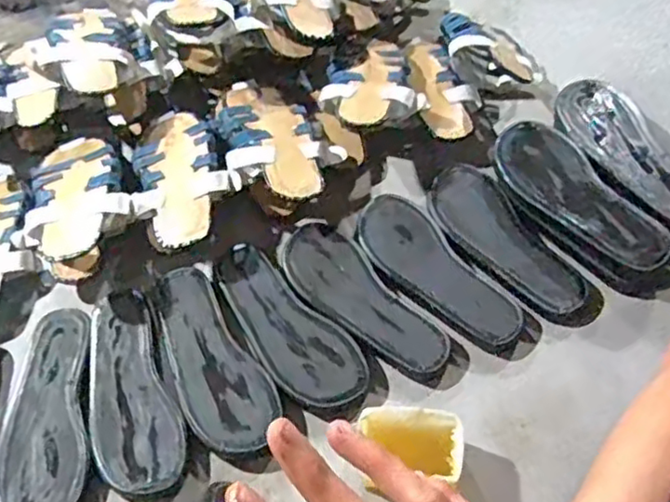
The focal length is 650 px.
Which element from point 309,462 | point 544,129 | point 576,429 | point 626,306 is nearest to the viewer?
point 309,462

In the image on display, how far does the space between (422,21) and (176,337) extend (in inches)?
24.64

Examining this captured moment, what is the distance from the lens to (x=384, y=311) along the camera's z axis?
28.78 inches

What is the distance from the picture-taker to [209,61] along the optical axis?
89.8cm

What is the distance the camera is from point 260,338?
717 mm

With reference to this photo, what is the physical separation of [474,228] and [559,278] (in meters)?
0.112

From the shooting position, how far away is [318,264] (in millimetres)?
762

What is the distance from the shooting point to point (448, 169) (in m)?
0.819

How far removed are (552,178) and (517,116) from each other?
141 millimetres

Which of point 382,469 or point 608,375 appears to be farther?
point 608,375

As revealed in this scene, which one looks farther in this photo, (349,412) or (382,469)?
(349,412)

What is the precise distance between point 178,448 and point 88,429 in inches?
3.82

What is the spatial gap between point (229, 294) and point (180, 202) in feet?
0.403

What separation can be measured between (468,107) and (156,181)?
1.327ft

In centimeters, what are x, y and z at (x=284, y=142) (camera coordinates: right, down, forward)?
(-6.2, -13.3, 80.2)

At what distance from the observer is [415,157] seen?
0.850m

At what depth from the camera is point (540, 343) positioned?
0.715 metres

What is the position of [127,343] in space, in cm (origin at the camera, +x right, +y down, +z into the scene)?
(-22.7, 10.1, 71.1)

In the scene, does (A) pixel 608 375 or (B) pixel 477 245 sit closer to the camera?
(A) pixel 608 375

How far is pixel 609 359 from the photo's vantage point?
0.697 meters

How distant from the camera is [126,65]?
85.5 cm

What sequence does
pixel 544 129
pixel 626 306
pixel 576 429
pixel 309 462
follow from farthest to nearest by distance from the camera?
pixel 544 129 → pixel 626 306 → pixel 576 429 → pixel 309 462

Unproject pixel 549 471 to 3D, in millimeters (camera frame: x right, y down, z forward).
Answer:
(207, 213, 633)
